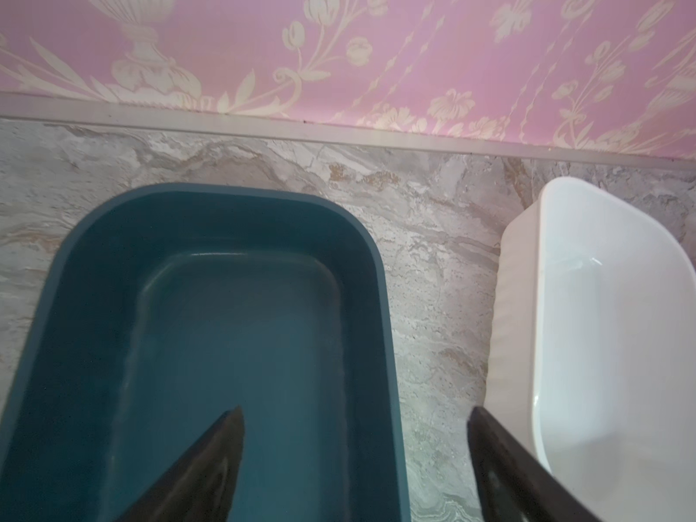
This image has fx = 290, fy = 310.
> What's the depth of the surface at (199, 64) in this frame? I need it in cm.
24.2 cm or so.
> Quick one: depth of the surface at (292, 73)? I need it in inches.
Approximately 10.1 in.
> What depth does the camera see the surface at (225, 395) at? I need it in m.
About 0.192 m from the camera.
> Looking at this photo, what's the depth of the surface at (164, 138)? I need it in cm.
24.6 cm.
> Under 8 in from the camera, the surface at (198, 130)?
no
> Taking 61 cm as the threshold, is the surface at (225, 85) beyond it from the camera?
no
